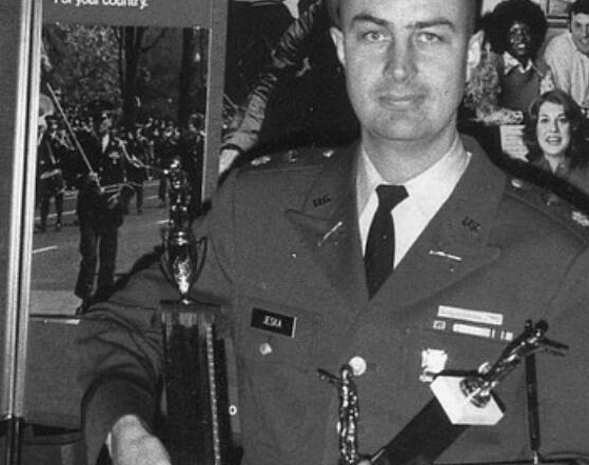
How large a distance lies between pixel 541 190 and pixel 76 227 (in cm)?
139

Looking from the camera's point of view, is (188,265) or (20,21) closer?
(188,265)

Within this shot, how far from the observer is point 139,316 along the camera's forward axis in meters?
2.51

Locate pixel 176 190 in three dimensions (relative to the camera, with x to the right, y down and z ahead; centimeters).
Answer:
(-19, -7, 260)

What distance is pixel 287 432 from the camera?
2445 millimetres

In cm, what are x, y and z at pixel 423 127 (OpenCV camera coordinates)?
(20, -16, 237)

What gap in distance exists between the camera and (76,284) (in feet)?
11.9

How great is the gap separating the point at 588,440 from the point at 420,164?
0.51 metres

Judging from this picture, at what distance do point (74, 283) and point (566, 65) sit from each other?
122 cm

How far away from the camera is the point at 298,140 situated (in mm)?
3532

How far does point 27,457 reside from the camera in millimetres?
3799

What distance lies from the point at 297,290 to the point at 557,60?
109 cm

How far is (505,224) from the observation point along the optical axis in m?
2.45

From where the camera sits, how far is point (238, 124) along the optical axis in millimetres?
3508

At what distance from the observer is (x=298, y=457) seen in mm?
2421

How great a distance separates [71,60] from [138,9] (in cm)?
20

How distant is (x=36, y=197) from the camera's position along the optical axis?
3622mm

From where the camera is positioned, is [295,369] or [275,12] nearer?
[295,369]

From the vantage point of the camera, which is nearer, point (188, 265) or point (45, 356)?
point (188, 265)

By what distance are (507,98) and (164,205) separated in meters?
0.83

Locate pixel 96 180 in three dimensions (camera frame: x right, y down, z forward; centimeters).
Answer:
(-45, -12, 360)
